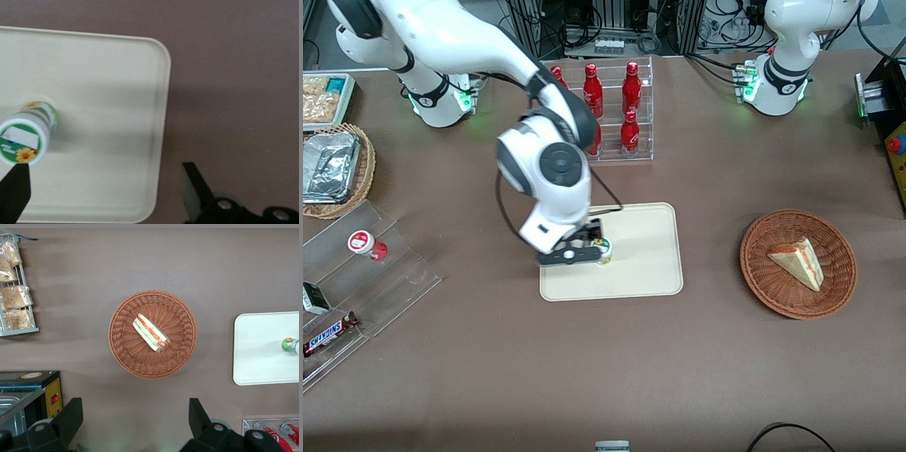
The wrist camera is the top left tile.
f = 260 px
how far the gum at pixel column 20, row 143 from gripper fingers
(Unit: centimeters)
About 13.7 centimeters
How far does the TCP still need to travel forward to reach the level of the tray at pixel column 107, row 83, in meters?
About 0.201 meters
